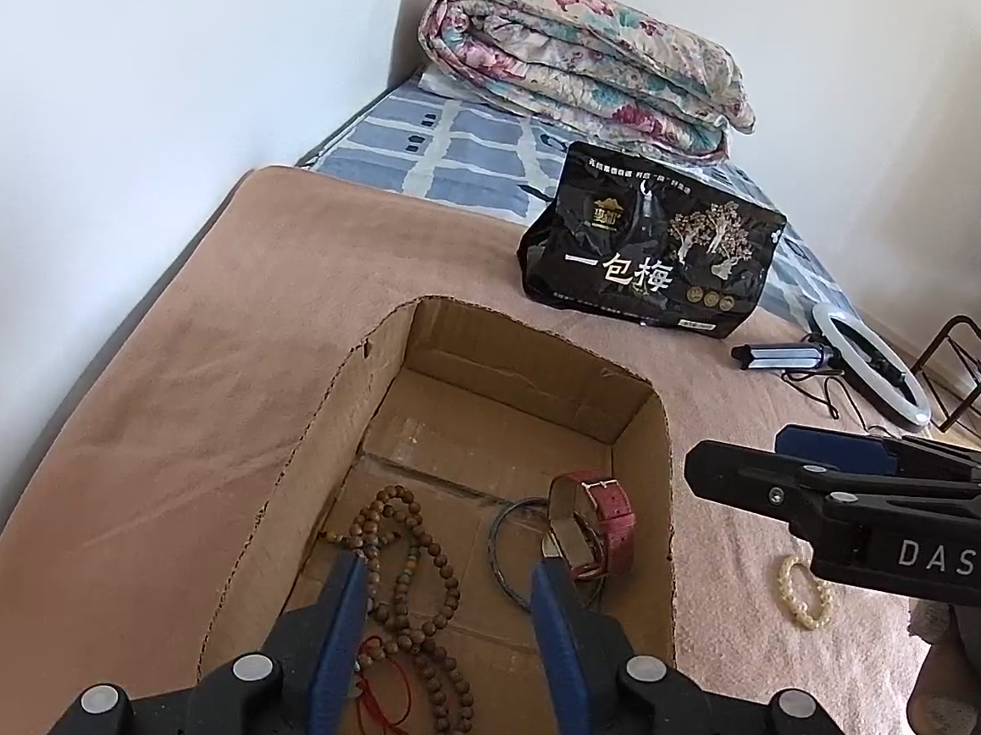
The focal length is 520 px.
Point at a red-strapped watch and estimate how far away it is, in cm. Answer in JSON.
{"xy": [592, 519], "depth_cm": 24.2}
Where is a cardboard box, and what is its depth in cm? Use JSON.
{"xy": [465, 405], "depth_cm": 33.7}
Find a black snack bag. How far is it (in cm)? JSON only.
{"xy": [634, 236], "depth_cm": 40.6}
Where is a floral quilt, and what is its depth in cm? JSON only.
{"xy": [582, 61], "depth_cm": 83.8}
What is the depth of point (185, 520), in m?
0.247
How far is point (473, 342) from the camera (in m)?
0.325
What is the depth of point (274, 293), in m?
0.375
